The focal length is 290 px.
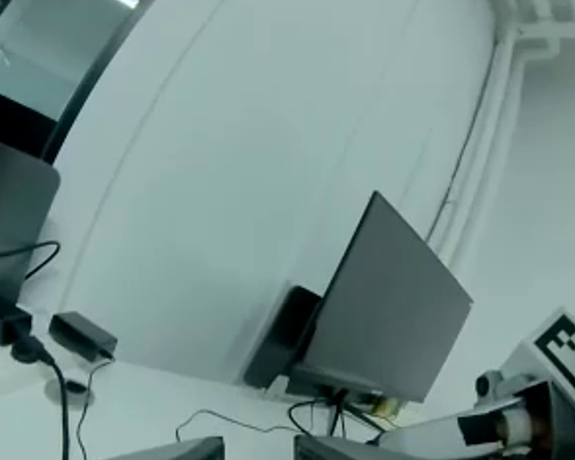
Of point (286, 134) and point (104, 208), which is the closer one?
point (104, 208)

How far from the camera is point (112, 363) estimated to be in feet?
1.307

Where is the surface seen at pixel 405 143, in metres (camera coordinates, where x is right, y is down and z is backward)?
(0.370, -0.280, -0.923)

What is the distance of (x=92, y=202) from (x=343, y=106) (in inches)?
24.03

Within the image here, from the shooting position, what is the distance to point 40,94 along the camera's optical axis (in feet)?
1.589

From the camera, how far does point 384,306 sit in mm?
581

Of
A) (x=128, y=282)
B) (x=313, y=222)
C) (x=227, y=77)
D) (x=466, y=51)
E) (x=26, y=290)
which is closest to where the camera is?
(x=26, y=290)

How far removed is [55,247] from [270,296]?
0.466m

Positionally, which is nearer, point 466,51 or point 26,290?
point 26,290

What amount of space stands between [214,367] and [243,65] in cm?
65.7

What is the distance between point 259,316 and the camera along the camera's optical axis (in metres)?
0.679

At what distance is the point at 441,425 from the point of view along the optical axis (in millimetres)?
149

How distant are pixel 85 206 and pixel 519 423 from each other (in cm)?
58.0

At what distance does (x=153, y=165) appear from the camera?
50.3cm

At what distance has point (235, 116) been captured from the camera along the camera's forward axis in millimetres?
584

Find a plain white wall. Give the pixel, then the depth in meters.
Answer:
(290,96), 0.654 meters

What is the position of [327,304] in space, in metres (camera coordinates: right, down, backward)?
(0.070, 0.126, -0.494)

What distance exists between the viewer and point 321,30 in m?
0.679
